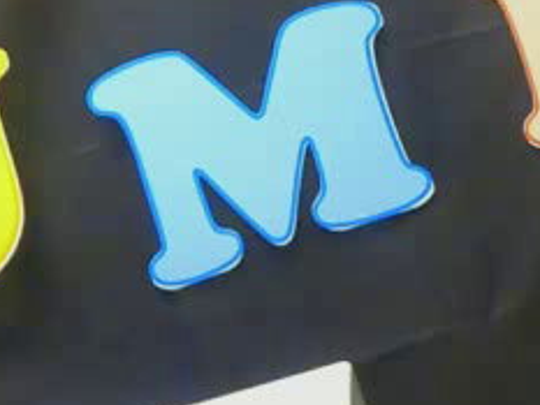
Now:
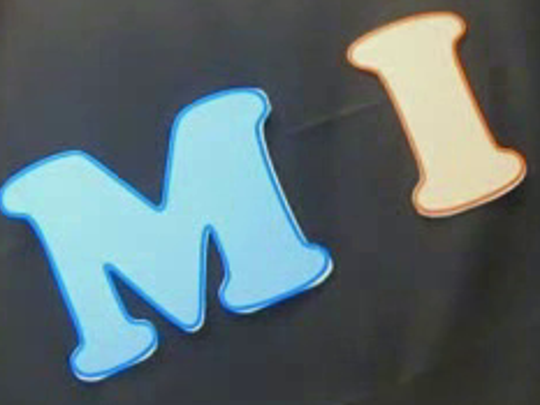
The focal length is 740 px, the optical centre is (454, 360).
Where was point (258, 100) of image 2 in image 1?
[370, 14]
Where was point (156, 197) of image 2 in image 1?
[254, 104]
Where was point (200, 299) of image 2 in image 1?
[292, 213]
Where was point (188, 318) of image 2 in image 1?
[278, 231]
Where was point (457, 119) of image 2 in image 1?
out of view
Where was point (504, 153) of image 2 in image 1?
out of view
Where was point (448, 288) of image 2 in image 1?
out of view
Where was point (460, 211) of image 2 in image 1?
out of view
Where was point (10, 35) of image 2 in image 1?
out of view
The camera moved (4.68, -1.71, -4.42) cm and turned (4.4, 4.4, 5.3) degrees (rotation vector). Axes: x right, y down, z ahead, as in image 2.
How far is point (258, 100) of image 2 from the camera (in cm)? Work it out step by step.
Same point in image 1: (370, 14)
Lens distortion: too large to triangulate
Estimated depth: about 81.0 cm
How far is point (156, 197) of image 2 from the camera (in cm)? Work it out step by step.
Same point in image 1: (254, 104)
Lens distortion: too large to triangulate
Estimated depth: about 79.2 cm
